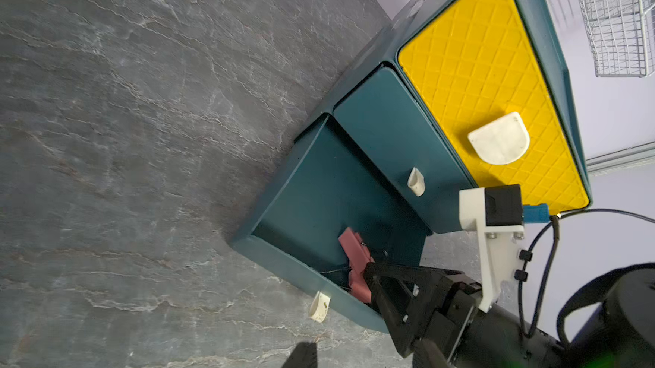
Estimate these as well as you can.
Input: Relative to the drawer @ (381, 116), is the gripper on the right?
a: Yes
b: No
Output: b
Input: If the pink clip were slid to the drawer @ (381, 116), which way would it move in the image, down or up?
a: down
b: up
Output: b
